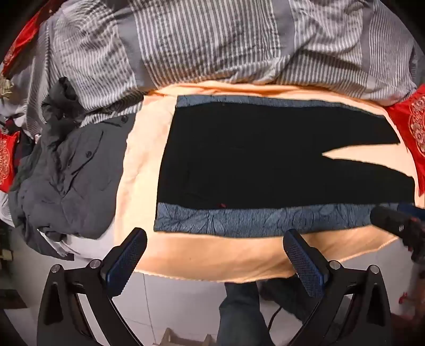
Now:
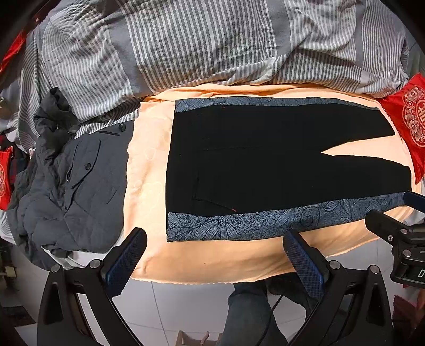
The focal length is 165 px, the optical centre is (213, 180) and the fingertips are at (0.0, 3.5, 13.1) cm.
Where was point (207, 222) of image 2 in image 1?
[195, 215]
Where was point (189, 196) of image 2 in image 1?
[179, 189]
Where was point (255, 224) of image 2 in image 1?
[243, 222]
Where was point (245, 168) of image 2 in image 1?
[238, 164]
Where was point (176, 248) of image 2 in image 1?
[162, 239]
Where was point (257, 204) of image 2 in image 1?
[247, 201]
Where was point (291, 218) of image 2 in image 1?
[282, 219]
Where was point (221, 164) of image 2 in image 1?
[215, 158]
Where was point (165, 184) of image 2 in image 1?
[158, 175]
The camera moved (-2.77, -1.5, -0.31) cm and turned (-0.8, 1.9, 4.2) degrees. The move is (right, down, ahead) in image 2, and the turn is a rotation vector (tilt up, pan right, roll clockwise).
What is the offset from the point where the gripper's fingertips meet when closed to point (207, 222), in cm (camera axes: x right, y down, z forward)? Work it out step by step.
Match in image 1: (195, 215)
Lens distortion: small
Without the rotation = (195, 215) rotated by (0.8, -1.9, -4.2) degrees = (192, 214)
Parallax in x = 192 - 207 = -15 px
Pixels from centre = 192 - 213 = -21 px
Depth = (focal length · move right - pixels from centre · move ahead) / parallax = (165 · (-2.77) - (-21) · (-0.31)) / (-15) = (-457.05 - 6.51) / (-15) = -463.56 / (-15) = 30.9 cm
Right of the camera ≈ -1.3 cm
Down from the camera ≈ 7.9 cm
From the fingertips = (right, down, depth) - fingertips = (-1.3, 7.9, 30.9) - (0.0, 3.5, 13.1) = (-1.3, 4.4, 17.8) cm
Is that point where the fingertips would close? no
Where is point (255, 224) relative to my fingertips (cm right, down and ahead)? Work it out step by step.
Match in image 1: (243, 222)
Lens distortion: small
Without the rotation = (243, 222) rotated by (0.8, -1.9, -4.2) degrees = (240, 217)
Parallax in x = 240 - 255 = -15 px
Pixels from centre = 240 - 213 = 27 px
Depth = (focal length · move right - pixels from centre · move ahead) / parallax = (165 · (-2.77) - 27 · (-0.31)) / (-15) = (-457.05 - (-8.37)) / (-15) = -448.68 / (-15) = 29.9 cm
Right of the camera ≈ 7.9 cm
Down from the camera ≈ 8.3 cm
From the fingertips = (right, down, depth) - fingertips = (7.9, 8.3, 29.9) - (0.0, 3.5, 13.1) = (7.9, 4.8, 16.8) cm
Is that point where the fingertips would close? no
